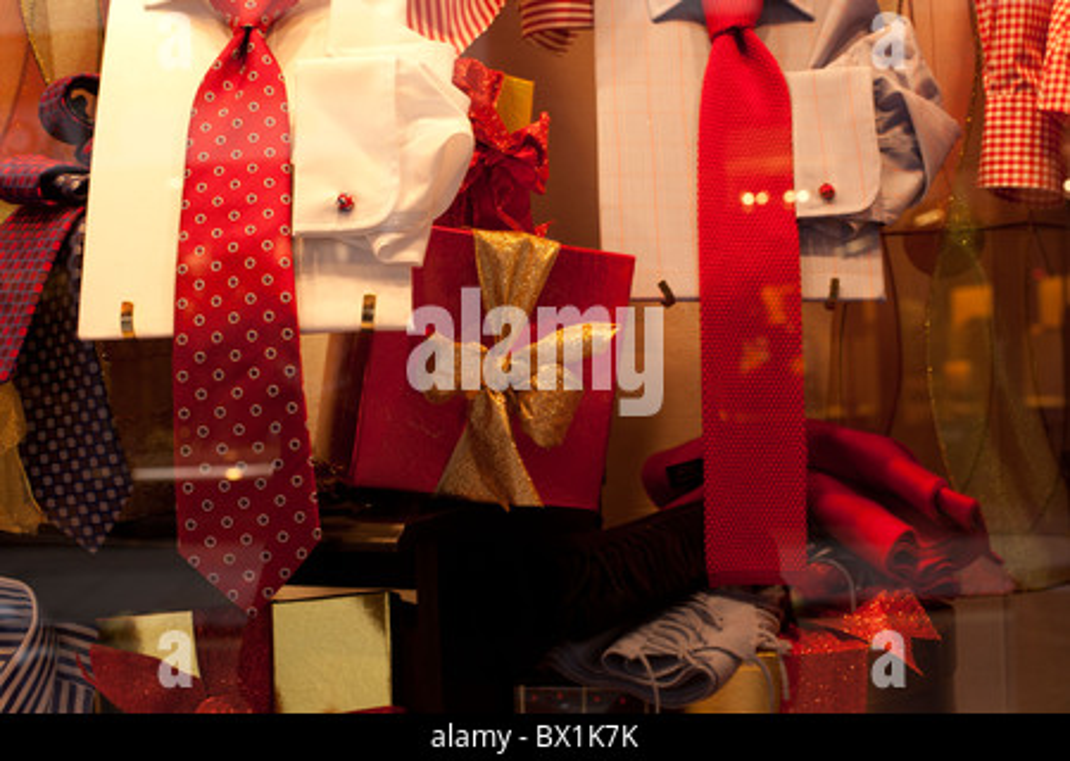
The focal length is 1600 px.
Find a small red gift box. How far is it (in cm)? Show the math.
Pixel: (479, 412)
Endpoints: (426, 491), (574, 248)
Size in the image = sqrt((574 - 426)^2 + (491 - 248)^2) = 285 px
True size: about 19.0 cm
Distance from the camera = focal length * true size / size in the image = 1600 * 19.0 / 285 = 106.7 cm
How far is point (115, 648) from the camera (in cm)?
107.2
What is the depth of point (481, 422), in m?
1.065
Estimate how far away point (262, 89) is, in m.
1.053
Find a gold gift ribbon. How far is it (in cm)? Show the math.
Pixel: (529, 405)
Endpoints: (495, 502), (533, 236)
Size in the image = sqrt((533 - 495)^2 + (502 - 236)^2) = 269 px
True size: about 18.0 cm
Distance from the camera = focal length * true size / size in the image = 1600 * 18.0 / 269 = 107.1 cm
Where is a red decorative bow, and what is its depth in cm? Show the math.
Pixel: (498, 160)
Endpoints: (483, 65), (505, 229)
Size in the image = sqrt((505 - 483)^2 + (229 - 65)^2) = 165 px
True size: about 11.5 cm
Distance from the camera = focal length * true size / size in the image = 1600 * 11.5 / 165 = 111.5 cm
